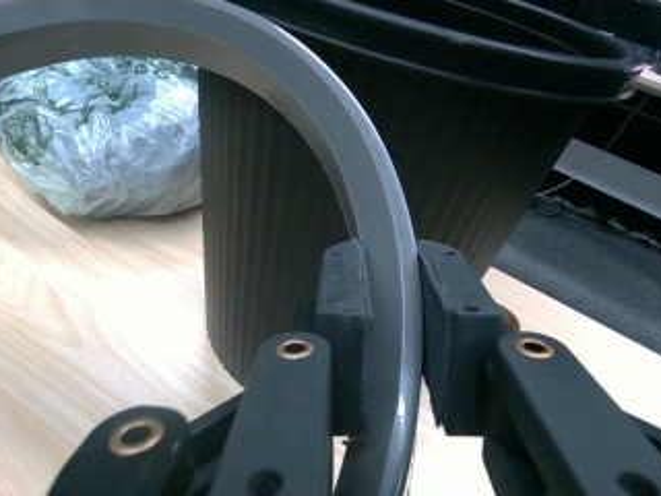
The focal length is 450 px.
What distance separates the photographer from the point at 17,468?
265 mm

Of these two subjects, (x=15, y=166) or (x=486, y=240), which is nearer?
(x=486, y=240)

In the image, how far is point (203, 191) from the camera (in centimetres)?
27.4

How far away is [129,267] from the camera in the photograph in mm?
405

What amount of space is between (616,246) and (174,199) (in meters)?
2.06

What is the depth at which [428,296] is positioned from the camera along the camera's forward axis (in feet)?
0.29

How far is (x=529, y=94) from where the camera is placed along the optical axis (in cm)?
15.6

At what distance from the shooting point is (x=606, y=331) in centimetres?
47.2

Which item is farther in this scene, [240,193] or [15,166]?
[15,166]

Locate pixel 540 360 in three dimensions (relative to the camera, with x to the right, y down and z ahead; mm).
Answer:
(32, 17, 66)

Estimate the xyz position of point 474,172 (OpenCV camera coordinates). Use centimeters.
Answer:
(6.2, -3.3, 19.1)

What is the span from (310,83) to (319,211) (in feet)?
0.29

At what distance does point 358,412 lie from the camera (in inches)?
3.08

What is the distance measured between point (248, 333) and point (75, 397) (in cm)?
12.5

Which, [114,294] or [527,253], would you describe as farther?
[527,253]

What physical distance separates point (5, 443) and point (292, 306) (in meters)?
0.19

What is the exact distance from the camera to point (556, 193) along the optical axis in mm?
2086
